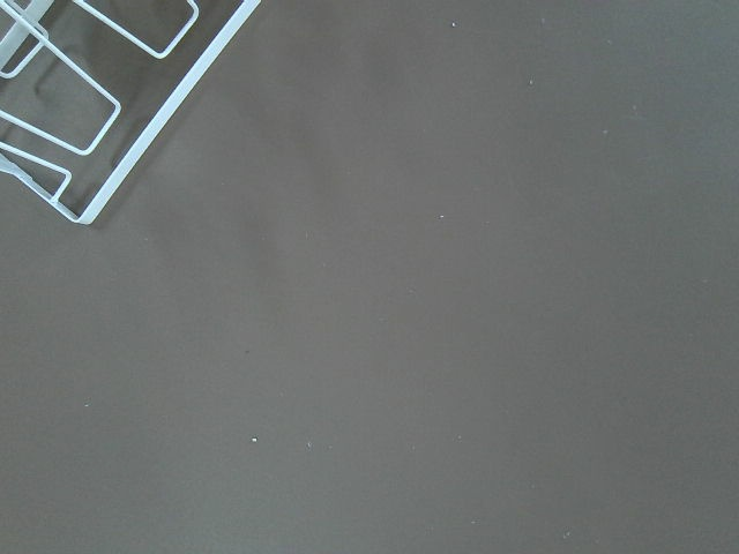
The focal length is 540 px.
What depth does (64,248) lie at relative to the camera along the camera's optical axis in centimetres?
38.6

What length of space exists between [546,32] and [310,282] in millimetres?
233

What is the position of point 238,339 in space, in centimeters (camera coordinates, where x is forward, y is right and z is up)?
(37.4, -9.2, -4.2)

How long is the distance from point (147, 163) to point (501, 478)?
1.075 feet

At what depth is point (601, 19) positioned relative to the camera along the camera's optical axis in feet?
1.179

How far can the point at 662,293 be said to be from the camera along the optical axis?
13.85 inches

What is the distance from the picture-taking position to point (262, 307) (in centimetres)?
37.3

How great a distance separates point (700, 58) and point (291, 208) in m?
0.291

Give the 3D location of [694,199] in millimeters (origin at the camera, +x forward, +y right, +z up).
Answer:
(352, 213, 53)

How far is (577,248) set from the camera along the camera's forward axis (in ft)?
1.171

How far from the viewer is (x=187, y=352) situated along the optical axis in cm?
37.6

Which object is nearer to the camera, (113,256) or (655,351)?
(655,351)

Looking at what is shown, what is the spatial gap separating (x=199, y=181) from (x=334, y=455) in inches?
8.36

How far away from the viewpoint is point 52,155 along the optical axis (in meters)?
0.387

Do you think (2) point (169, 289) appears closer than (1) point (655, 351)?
No

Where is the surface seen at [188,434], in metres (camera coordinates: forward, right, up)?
(0.375, -0.126, -0.108)

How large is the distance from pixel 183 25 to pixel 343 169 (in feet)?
0.512

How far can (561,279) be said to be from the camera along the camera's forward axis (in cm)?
35.7

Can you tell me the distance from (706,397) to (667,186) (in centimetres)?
14.0

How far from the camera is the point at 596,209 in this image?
35.7 centimetres
